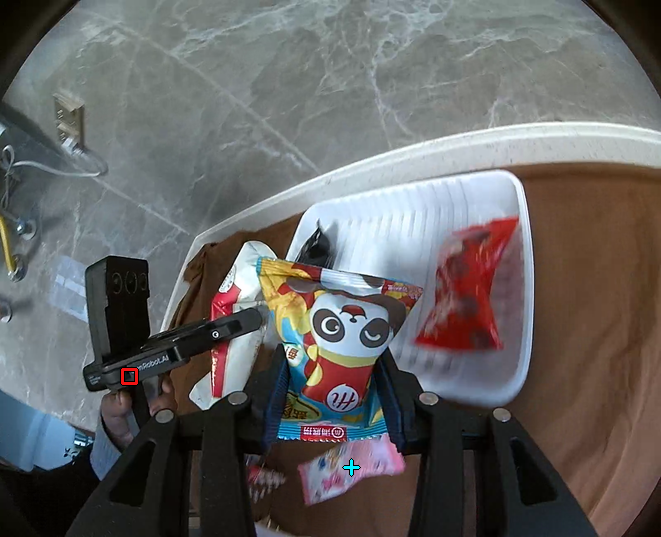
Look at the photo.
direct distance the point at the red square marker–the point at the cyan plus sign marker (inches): 7.8
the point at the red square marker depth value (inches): 5.0
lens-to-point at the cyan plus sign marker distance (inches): 7.0
